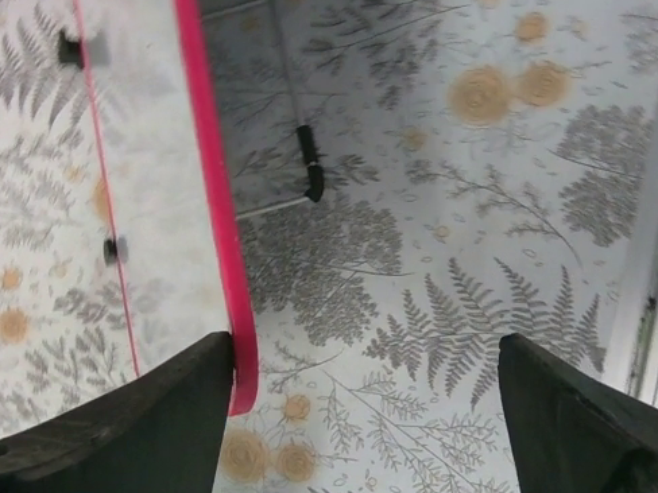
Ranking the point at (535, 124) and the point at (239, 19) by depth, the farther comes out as the point at (239, 19).
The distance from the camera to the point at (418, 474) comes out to 15 in.
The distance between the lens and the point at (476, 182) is 15 in.
